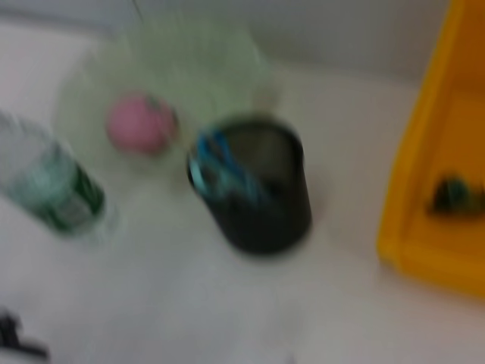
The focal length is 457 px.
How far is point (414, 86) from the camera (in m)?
0.429
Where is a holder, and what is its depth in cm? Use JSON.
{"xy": [254, 185], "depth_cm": 30.4}
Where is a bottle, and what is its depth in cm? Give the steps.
Location: (53, 190)
Opposite edges: (19, 205), (62, 147)
Span in the image = sqrt((62 - 19)^2 + (205 - 147)^2) = 72 px
Real span ≈ 5.3 cm
Distance = focal length * real span / span in the image = 457 * 5.3 / 72 = 33.6 cm
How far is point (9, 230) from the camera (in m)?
0.438
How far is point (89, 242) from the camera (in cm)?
40.7
